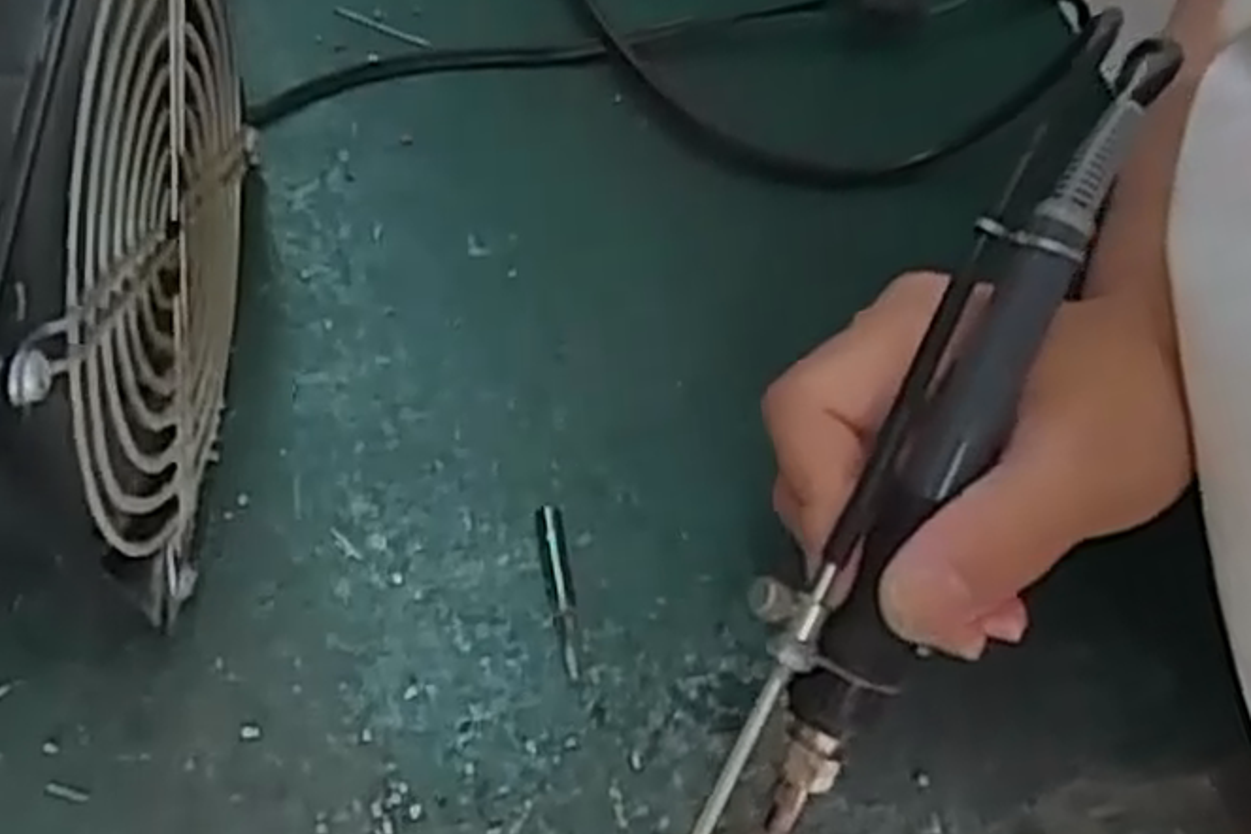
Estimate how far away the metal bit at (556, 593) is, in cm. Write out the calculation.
Opposite edges: (546, 504), (574, 682)
Actual size ≈ 4.4 cm
Apparent size = √((574 - 546)² + (682 - 504)²) = 180 px
Focal length ≈ 1320 px
Depth = focal length · actual size / apparent size = 1320 · 4.4 / 180 = 32.3 cm
